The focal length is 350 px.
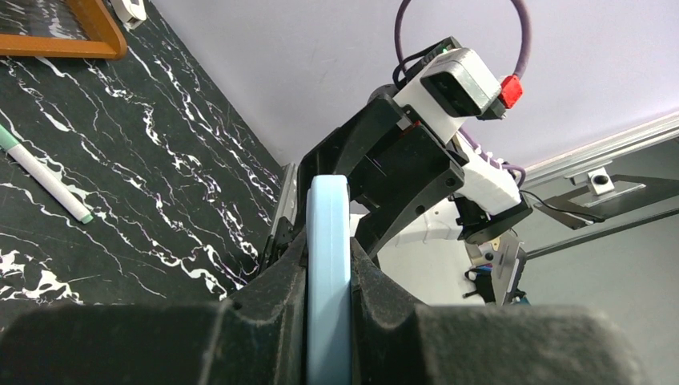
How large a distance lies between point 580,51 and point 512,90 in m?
0.58

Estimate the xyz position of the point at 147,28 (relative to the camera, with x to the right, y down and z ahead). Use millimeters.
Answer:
(-308, -277, 568)

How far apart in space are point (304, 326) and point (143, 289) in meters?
0.37

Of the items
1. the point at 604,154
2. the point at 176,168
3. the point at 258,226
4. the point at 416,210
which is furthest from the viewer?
the point at 604,154

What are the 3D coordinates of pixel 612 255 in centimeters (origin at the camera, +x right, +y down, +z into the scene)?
(216.9, 46.3, 265.8)

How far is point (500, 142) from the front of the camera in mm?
794

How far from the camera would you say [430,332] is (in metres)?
0.03

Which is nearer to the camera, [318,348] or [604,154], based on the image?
[318,348]

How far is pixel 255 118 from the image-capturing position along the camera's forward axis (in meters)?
0.76

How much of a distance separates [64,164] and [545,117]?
85.4 cm

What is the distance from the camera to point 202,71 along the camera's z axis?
2.199ft

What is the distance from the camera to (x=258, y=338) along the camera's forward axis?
47 mm

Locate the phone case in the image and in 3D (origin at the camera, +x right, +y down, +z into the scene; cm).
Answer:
(328, 265), at (-0.1, 1.9, 9.5)

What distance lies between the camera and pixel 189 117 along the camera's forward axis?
57.8 cm

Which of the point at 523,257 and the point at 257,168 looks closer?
the point at 257,168

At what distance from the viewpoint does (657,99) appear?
2.345 ft

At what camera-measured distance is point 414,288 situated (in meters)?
2.76

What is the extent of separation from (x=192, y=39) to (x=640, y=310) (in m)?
3.13
